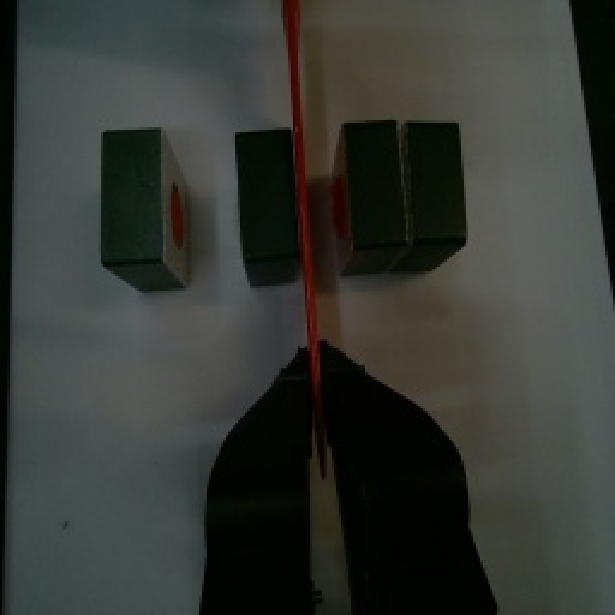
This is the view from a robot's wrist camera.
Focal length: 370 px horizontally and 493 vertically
What's the straight distance from the sushi roll @ x=150, y=212 over to the white cutting board @ x=97, y=433, in mm? Format: JSON
=> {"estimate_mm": 72}
Can you tell how far the sushi roll @ x=150, y=212 is from the camera, in mm? Format: JSON
=> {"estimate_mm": 116}
For this image, determine the depth of the spot at x=510, y=99. Answer in mm. Format: JSON
=> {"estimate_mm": 166}
Estimate how far from the lens the white cutting board @ x=97, y=433 is. Answer in mm. Format: JSON
=> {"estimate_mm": 143}
Estimate depth: the spot at x=544, y=164. Answer in mm. Format: JSON
=> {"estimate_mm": 165}
I wonder if the spot at x=253, y=436 is further away from the camera than the spot at x=66, y=303. Format: JSON
=> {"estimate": false}
Is the distance from the camera to the spot at x=440, y=436 smaller than the distance from the camera to the spot at x=66, y=20? Format: JSON
=> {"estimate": true}
